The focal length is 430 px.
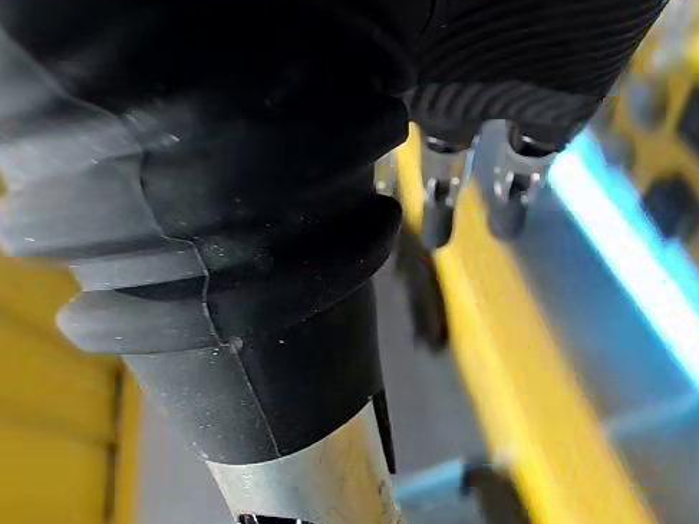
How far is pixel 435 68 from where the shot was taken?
9.1cm

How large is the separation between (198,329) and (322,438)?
35 millimetres

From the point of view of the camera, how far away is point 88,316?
0.069 metres

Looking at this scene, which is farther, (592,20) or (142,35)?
(592,20)

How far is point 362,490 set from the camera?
9.5 cm

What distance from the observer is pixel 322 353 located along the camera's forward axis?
7.7 centimetres

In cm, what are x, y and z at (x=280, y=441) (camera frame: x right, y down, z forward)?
(-1.3, 3.4, 8.2)

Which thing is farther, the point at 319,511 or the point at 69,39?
the point at 319,511

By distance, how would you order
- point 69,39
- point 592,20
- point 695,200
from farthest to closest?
point 695,200, point 592,20, point 69,39

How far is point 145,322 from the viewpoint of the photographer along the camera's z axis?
6.7 centimetres

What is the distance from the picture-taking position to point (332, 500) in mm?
91

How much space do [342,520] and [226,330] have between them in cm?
5.8

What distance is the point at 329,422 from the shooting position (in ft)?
0.276

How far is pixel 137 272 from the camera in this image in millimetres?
67

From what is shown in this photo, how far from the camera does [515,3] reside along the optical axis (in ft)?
0.242

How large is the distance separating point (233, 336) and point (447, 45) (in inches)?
2.54

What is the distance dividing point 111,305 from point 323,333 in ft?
0.108

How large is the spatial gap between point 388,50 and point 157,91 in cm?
3.1

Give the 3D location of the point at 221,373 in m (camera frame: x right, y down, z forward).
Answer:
(-0.021, 0.019, 0.074)

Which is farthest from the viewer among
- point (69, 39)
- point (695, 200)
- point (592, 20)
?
point (695, 200)

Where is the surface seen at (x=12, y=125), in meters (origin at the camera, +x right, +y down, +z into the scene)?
(-0.040, -0.016, 0.056)
